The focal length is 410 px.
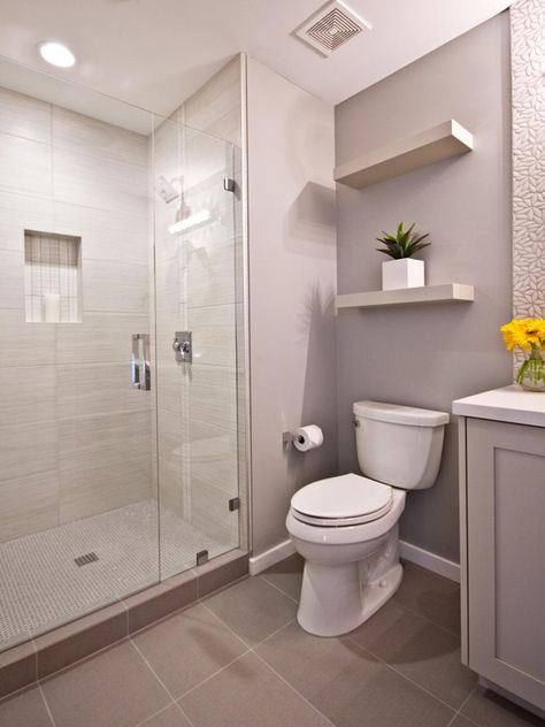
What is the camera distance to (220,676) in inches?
52.9

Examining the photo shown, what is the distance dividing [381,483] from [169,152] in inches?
69.9

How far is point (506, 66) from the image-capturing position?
164cm

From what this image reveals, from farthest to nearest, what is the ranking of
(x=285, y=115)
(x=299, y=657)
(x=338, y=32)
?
1. (x=285, y=115)
2. (x=338, y=32)
3. (x=299, y=657)

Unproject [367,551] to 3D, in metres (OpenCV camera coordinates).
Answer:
(0.36, 0.70, 1.54)

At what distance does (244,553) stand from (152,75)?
7.67 ft

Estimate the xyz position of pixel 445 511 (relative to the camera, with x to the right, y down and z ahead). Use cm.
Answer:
(80, 68, 189)

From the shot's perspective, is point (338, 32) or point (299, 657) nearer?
point (299, 657)

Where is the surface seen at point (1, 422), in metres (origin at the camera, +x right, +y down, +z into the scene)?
(-1.18, 0.26, 1.79)

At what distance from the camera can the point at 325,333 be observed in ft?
7.48

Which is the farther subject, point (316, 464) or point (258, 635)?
point (316, 464)

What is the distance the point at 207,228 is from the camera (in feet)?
6.47

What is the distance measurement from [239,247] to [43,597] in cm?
166

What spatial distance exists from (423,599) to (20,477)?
6.05 feet

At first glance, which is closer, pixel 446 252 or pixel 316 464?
pixel 446 252

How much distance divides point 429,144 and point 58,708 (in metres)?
2.37

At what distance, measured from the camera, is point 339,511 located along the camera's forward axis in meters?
1.52

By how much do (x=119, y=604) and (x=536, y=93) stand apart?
2.49 meters

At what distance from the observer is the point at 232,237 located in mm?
1955

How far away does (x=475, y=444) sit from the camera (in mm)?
1200

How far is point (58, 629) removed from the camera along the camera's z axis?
141 cm

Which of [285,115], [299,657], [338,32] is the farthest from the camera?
[285,115]

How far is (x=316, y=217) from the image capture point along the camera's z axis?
2215 mm
